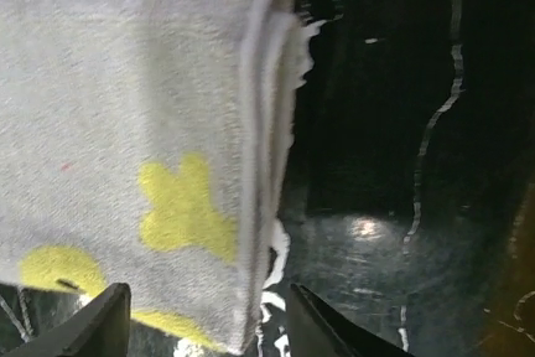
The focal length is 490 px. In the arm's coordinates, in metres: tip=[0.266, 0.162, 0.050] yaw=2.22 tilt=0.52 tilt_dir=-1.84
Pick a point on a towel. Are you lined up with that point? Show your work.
Towel: pixel (36, 123)
Spot straight below the gripper: (223, 271)
Gap right in the picture: about -0.067 m
Gap up in the picture: about 0.044 m
Picture right, in the arm's axes = (cos(yaw), sin(yaw)) = (cos(2.22), sin(2.22)) = (-0.605, 0.797)
Picture up, in the arm's axes = (-sin(yaw), cos(yaw)) = (-0.797, -0.605)
Move = gap right * picture right + gap up * picture up = -0.067 * (-0.605, 0.797) + 0.044 * (-0.797, -0.605) = (0.005, -0.080) m
New position = tip + move = (0.266, 0.162) + (0.005, -0.080) = (0.271, 0.082) m
Length of the move = sqrt(0.005^2 + (-0.080)^2) = 0.080 m
Lined up (within 0.02 m)? 0.080 >= 0.02, so no
